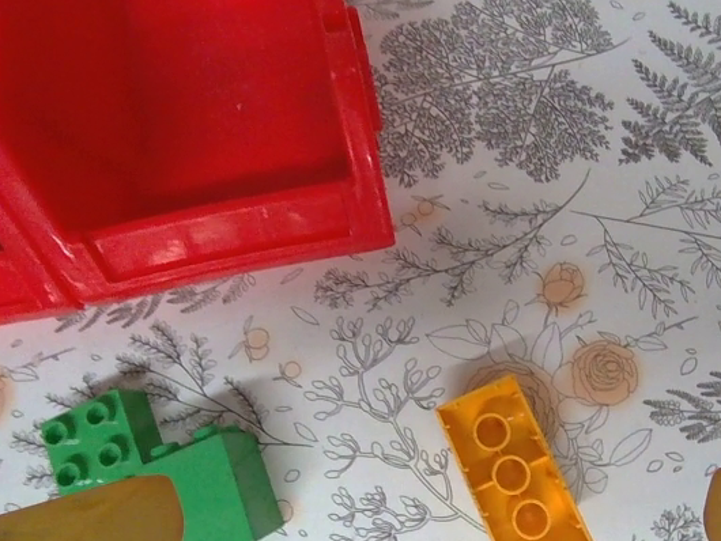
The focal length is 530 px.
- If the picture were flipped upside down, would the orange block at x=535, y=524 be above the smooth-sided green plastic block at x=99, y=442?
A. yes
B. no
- A
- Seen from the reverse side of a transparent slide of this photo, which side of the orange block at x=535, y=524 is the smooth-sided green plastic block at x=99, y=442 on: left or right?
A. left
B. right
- B
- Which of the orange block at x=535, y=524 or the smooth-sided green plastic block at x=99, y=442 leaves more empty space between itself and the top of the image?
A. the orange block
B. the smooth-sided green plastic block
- A
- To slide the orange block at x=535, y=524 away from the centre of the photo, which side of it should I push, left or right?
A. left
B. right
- A
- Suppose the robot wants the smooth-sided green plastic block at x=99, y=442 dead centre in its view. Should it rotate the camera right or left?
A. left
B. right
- A
